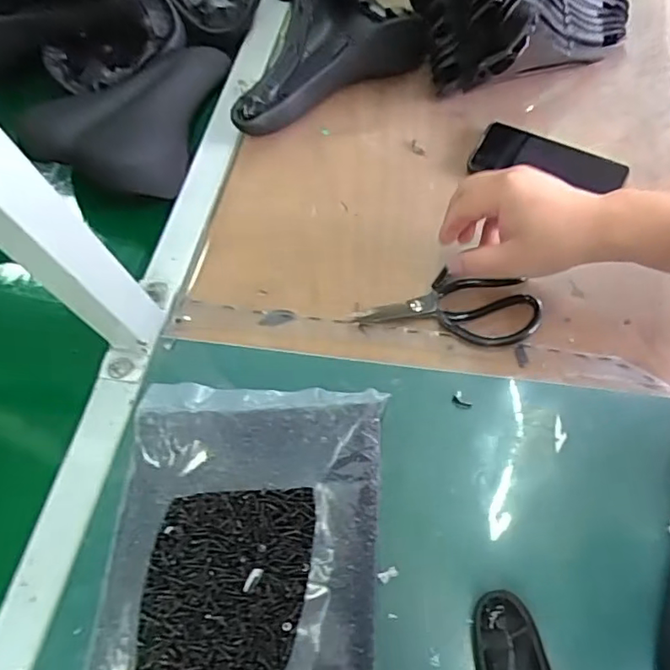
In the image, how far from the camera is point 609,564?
1.263ft

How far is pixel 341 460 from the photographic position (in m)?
0.436

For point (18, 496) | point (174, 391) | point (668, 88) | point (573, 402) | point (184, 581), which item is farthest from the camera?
point (18, 496)

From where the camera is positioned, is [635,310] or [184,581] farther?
[635,310]

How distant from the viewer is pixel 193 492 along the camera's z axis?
43.7 centimetres

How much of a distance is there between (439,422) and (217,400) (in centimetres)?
19.8

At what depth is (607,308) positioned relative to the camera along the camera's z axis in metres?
0.496

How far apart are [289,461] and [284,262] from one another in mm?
225

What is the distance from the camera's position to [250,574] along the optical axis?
1.323 ft

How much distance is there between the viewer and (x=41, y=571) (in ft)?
1.541

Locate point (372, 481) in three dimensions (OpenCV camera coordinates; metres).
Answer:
(0.033, 0.122, 0.438)

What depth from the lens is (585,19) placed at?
627 mm

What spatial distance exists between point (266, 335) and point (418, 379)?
15.5cm

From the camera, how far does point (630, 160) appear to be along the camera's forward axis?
1.863ft

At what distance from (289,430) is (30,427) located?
24.28 inches

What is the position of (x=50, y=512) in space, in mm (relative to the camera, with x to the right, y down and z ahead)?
(-229, 152, 489)

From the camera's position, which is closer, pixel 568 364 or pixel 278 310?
pixel 568 364

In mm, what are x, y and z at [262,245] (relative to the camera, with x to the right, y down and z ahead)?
(-67, -86, 594)

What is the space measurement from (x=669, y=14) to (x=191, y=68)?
0.606 m

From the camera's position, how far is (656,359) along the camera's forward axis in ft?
1.510

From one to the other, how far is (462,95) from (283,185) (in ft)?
0.798

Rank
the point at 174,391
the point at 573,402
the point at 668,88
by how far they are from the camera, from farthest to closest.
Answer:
the point at 668,88 → the point at 174,391 → the point at 573,402

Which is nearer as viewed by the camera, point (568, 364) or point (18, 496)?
point (568, 364)
